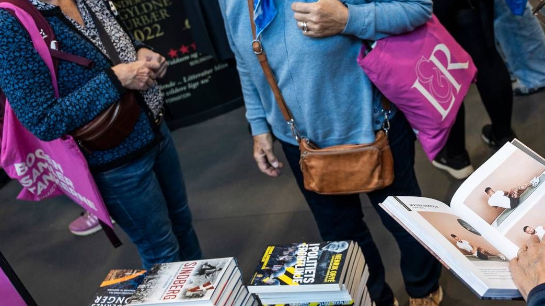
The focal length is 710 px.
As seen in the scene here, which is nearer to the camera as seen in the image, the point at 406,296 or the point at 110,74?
the point at 110,74

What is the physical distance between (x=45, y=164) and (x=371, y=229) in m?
1.52

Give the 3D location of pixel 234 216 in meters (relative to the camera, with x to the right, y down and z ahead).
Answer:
(-0.20, 0.34, 3.89)

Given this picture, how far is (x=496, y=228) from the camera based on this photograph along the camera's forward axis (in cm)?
149

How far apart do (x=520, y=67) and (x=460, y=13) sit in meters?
1.13

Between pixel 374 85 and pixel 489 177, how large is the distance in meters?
0.65

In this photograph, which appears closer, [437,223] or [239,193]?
[437,223]

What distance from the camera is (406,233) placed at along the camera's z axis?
8.14 ft

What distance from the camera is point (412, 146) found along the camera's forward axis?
2366mm

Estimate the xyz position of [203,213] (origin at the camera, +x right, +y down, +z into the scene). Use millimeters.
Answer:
(-371, 330, 3992)

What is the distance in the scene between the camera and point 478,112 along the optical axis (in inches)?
157

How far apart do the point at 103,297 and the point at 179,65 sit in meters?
2.68

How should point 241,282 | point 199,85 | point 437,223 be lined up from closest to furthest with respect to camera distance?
point 437,223 → point 241,282 → point 199,85

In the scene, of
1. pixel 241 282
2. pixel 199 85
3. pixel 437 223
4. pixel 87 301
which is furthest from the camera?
pixel 199 85

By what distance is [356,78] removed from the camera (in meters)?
2.10

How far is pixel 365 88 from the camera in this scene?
211 cm

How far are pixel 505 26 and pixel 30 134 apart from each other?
8.05 feet

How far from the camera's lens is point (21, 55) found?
2.17 meters

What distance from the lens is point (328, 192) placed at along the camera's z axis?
227 cm

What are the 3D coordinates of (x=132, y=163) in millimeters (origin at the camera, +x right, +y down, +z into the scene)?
(-481, 33, 2547)

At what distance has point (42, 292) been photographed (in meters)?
3.83

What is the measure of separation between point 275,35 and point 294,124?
0.31m

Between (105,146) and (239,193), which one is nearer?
(105,146)
